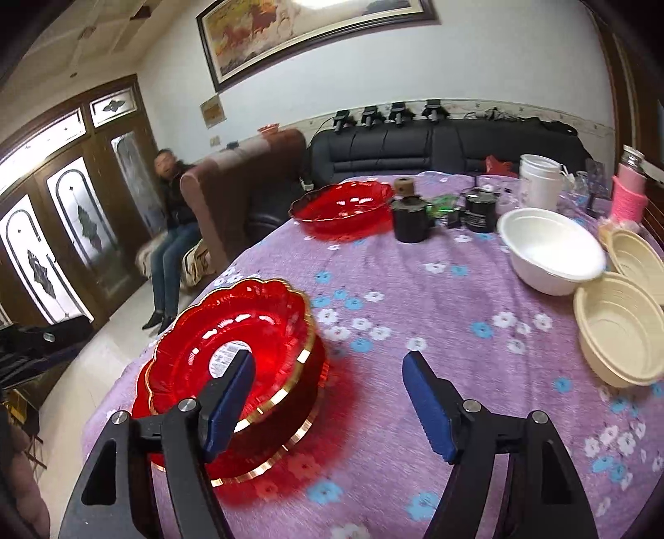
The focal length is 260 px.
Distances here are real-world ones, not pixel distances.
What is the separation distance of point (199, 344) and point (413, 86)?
1686 mm

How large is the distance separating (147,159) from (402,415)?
11.257 ft

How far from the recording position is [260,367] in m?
0.198

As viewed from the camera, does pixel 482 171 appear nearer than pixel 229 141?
Yes

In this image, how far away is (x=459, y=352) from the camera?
20.4 centimetres

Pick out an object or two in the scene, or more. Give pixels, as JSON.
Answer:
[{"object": "bowls", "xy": [618, 328]}]

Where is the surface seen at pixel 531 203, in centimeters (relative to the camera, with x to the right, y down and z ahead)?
(36.2, -14.8, 32.9)

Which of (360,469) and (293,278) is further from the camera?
(293,278)

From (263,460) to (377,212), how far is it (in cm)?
36.6

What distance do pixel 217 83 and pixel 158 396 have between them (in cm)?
250.1

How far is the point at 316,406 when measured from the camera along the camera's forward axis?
0.156 meters

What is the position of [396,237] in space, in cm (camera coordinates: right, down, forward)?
(10.5, -7.4, 37.6)

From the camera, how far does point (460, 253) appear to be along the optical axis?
31.3cm

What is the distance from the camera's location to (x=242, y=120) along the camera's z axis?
69.94 inches

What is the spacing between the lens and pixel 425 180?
54.7cm

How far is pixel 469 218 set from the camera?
13.53 inches

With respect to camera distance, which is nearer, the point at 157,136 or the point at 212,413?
the point at 212,413

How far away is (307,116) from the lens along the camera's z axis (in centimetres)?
155.9
